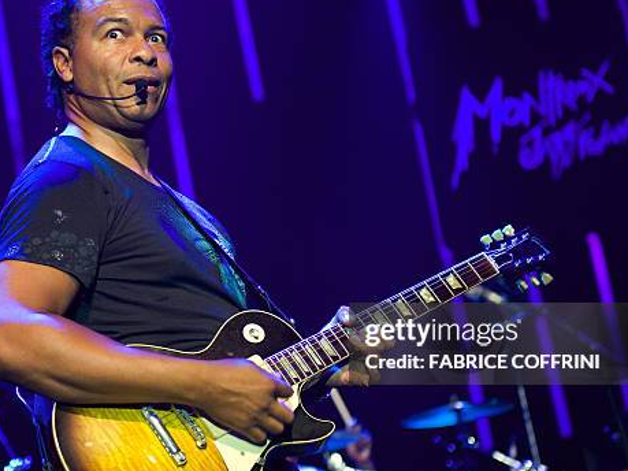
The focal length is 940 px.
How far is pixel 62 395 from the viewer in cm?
223

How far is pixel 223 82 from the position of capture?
300 inches

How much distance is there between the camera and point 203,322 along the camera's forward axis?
2639mm

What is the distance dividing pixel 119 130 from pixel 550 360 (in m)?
5.68

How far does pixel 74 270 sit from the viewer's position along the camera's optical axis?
2.37 meters

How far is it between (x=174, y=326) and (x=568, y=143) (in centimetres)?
591

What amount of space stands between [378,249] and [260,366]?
17.2ft

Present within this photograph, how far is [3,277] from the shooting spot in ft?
7.58

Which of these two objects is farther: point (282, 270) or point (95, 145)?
point (282, 270)

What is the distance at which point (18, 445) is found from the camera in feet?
22.1

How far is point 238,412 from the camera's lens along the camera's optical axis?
2406mm

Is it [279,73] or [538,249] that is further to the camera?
[279,73]

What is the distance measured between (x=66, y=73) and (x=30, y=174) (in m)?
0.66

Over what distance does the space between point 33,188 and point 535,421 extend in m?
6.34

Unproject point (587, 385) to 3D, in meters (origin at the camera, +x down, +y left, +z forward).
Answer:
(1.24, -2.25, 7.81)

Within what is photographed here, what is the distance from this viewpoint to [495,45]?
8.07 metres

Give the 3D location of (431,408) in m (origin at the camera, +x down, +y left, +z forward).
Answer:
(1.42, -0.96, 7.70)

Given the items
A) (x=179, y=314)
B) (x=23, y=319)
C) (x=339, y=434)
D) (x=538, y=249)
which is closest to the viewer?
(x=23, y=319)

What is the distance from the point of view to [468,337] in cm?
758

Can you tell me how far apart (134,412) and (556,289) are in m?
6.00

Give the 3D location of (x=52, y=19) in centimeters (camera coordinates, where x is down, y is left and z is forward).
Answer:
(-74, 90, 319)

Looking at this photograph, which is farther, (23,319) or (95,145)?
(95,145)

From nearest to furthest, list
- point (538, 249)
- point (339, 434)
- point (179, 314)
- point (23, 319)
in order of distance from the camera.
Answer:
point (23, 319) → point (179, 314) → point (538, 249) → point (339, 434)
